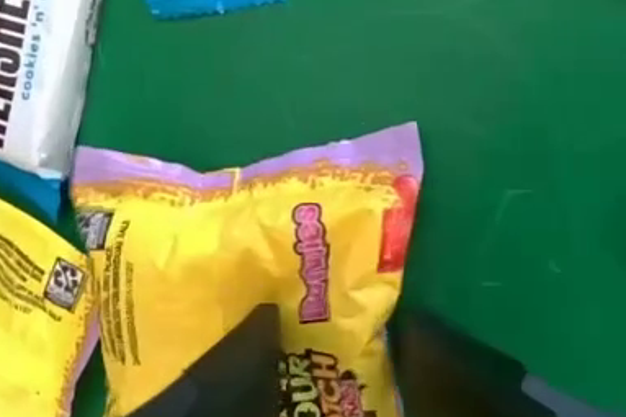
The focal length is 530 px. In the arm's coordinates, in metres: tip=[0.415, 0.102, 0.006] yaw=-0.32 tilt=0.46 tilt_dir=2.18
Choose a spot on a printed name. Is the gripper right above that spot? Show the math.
Printed name: at (311, 383)
Going straight down, the gripper lands at: (347, 327)
Error right in the picture ≈ -0.003 m
Error up in the picture ≈ -0.009 m
Picture right, in the arm's axes = (cos(yaw), sin(yaw)) = (cos(-0.32), sin(-0.32)) = (0.949, -0.315)
Picture up, in the arm's axes = (-sin(yaw), cos(yaw)) = (0.315, 0.949)
Move = error right × picture right + error up × picture up = -0.003 × (0.949, -0.315) + (-0.009) × (0.315, 0.949) = (-0.006, -0.008) m
Target = tip + move = (0.415, 0.102) + (-0.006, -0.008) = (0.409, 0.094) m
Length of the move = √((-0.006)² + (-0.008)²) = 0.010 m
Lined up (within 0.02 m)? 0.010 < 0.02, so yes
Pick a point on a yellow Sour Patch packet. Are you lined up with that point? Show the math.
Yellow Sour Patch packet: at (237, 252)
Going straight down, the gripper lands at: (347, 327)
Error right in the picture ≈ -0.017 m
Error up in the picture ≈ 0.016 m
Picture right, in the arm's axes = (cos(yaw), sin(yaw)) = (cos(-0.32), sin(-0.32)) = (0.949, -0.315)
Picture up, in the arm's axes = (-sin(yaw), cos(yaw)) = (0.315, 0.949)
Move = error right × picture right + error up × picture up = -0.017 × (0.949, -0.315) + 0.016 × (0.315, 0.949) = (-0.011, 0.021) m
Target = tip + move = (0.415, 0.102) + (-0.011, 0.021) = (0.404, 0.123) m
Length of the move = √((-0.011)² + 0.021²) = 0.024 m
Lined up (within 0.02 m)? 0.024 ≥ 0.02, so no
